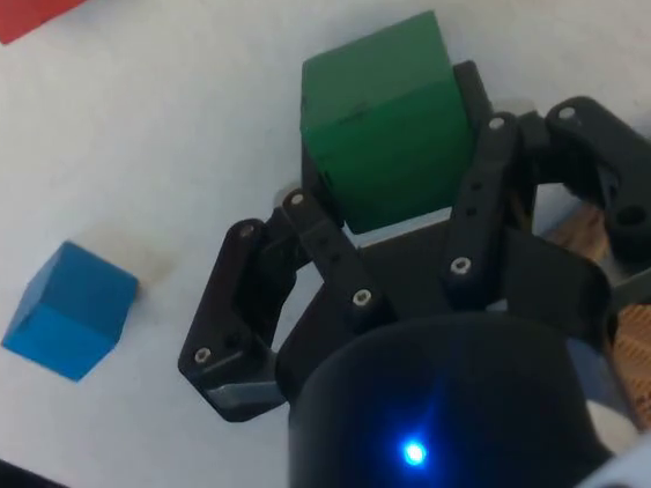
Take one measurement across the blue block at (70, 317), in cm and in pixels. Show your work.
True size ~ 6.8 cm
Edges: (46, 368), (99, 257)
Size in pixels = sqrt((99 - 46)**2 + (368 - 257)**2) = 123 px
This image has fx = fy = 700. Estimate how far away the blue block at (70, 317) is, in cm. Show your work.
Distance = focal length * true size / size in pixels = 700 * 6.8 / 123 = 38.7 cm
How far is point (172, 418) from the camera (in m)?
0.516
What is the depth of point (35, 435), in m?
0.544
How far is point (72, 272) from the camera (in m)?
0.393
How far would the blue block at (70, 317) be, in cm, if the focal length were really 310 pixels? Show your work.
Distance = focal length * true size / size in pixels = 310 * 6.8 / 123 = 17.1 cm
